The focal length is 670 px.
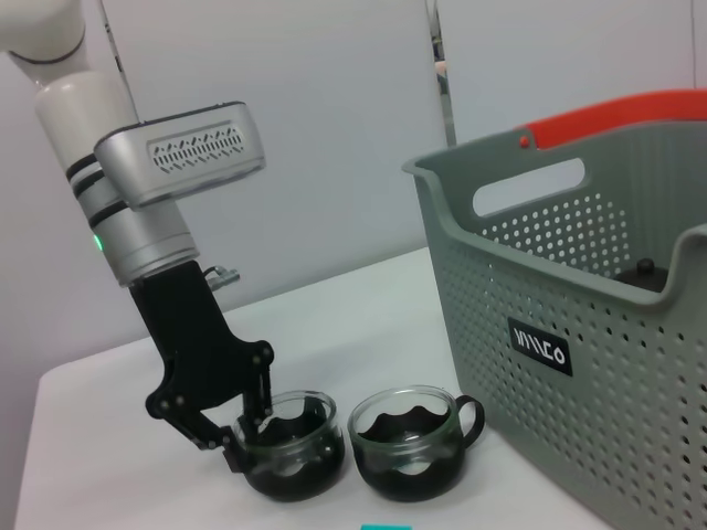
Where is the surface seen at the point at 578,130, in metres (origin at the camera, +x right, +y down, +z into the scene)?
(0.184, -0.115, 0.570)

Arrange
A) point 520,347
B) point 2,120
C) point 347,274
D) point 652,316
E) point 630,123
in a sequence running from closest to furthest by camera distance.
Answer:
point 652,316
point 520,347
point 630,123
point 2,120
point 347,274

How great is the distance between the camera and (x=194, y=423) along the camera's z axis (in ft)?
1.526

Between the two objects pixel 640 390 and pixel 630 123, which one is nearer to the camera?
pixel 640 390

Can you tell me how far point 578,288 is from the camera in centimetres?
32.5

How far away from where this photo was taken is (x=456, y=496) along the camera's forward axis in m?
0.443

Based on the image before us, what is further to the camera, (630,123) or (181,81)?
(181,81)

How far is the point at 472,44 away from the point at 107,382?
0.594 metres

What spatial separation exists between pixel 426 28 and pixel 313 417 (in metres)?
0.591

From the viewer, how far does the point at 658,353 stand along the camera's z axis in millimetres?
301

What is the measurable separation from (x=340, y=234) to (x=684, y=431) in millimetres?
664

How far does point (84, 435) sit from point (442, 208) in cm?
41.6

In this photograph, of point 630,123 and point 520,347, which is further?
point 630,123

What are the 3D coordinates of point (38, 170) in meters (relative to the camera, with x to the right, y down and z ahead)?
(-0.382, -0.115, 0.801)

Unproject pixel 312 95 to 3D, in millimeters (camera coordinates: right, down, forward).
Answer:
(-63, -224, 873)

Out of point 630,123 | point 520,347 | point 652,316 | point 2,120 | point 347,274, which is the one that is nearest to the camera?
point 652,316

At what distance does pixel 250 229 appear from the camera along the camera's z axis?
894 mm

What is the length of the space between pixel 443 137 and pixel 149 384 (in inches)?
20.33

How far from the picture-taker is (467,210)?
55.1cm

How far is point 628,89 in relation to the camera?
2.095ft

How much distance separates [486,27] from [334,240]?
337 millimetres

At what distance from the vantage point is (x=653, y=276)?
0.583 m

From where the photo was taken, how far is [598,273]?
1.981ft
